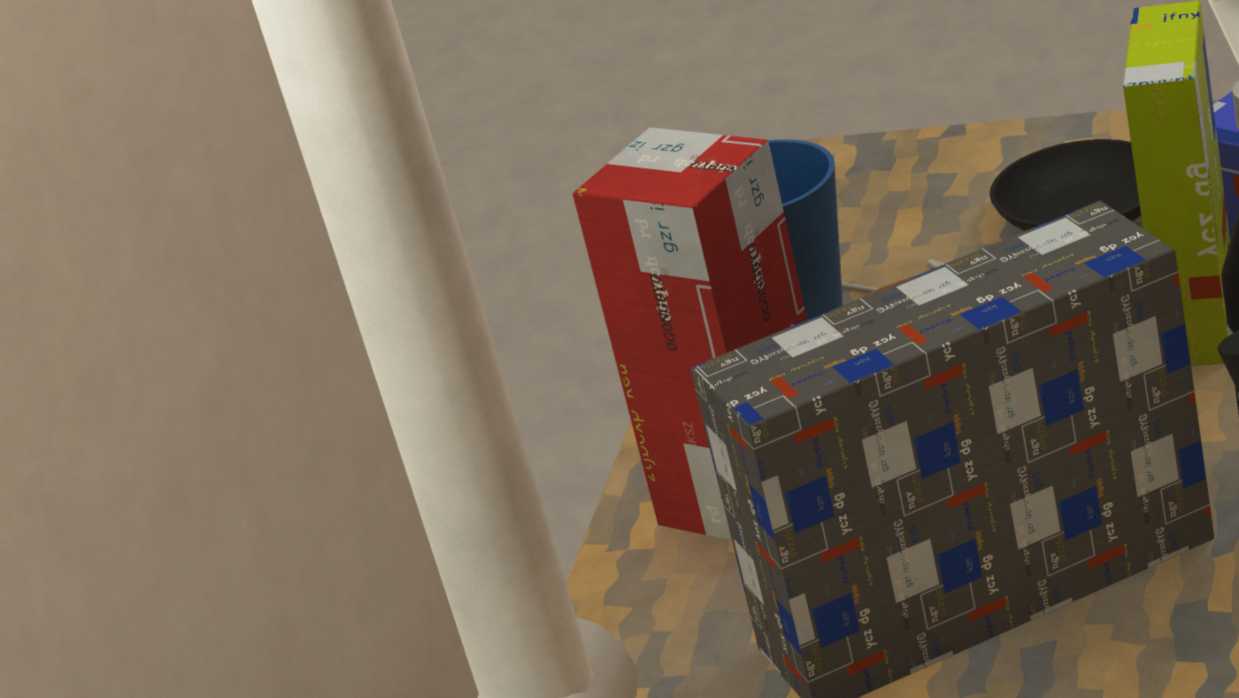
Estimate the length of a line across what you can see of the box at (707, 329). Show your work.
Real span ≈ 9.8 cm
Edge pixels: (612, 350), (803, 309)
Apparent span = sqrt((803 - 612)^2 + (350 - 309)^2) = 195 px
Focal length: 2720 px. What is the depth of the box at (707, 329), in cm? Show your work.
Depth = focal length * real span / apparent span = 2720 * 9.8 / 195 = 136.7 cm
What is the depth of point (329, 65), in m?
0.912
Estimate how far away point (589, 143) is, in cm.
389.5
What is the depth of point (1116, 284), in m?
1.223
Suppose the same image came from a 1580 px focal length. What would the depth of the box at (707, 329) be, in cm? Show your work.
Depth = focal length * real span / apparent span = 1580 * 9.8 / 195 = 79.4 cm
